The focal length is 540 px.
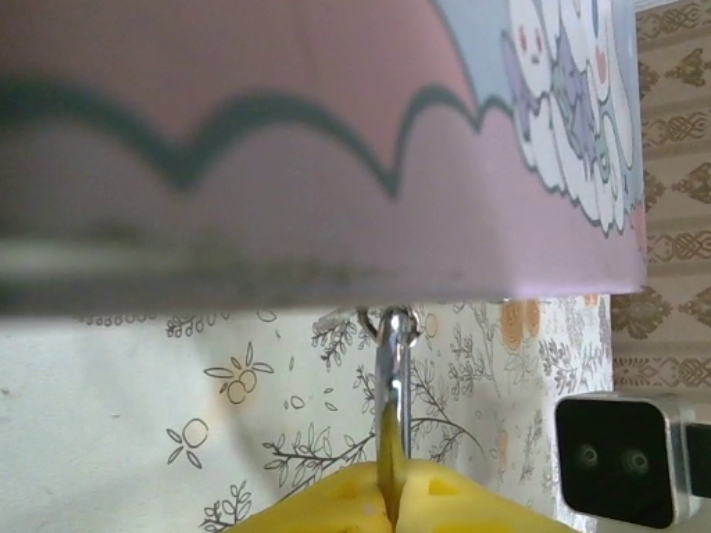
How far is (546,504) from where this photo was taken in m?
0.308

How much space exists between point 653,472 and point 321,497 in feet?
0.458

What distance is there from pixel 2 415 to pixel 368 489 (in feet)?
0.176

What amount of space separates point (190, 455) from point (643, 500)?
5.81 inches

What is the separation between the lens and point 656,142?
62.7 cm

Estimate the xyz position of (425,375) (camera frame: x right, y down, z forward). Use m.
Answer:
(0.025, 0.039, 0.189)

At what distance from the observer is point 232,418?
0.114 m

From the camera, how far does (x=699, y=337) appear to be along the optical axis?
0.561m

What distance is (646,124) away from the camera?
0.638 metres

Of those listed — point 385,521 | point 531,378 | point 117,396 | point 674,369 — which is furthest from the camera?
point 674,369

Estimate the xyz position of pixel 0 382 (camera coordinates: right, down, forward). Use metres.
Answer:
(-0.050, 0.017, 0.078)

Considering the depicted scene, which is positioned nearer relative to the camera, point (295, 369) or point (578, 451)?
point (295, 369)

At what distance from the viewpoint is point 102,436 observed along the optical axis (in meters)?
0.090

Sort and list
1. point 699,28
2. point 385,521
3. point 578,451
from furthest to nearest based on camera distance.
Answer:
1. point 699,28
2. point 578,451
3. point 385,521

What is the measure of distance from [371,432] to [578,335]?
31.1cm

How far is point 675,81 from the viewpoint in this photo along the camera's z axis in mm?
629

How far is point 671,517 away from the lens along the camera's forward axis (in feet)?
0.528

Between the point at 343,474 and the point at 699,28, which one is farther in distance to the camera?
the point at 699,28

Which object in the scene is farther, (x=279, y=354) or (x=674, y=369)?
(x=674, y=369)

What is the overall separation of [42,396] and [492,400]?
0.659ft

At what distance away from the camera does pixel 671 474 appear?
0.162 meters

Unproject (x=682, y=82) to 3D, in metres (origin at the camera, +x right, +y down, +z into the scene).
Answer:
(0.386, -0.217, 0.623)
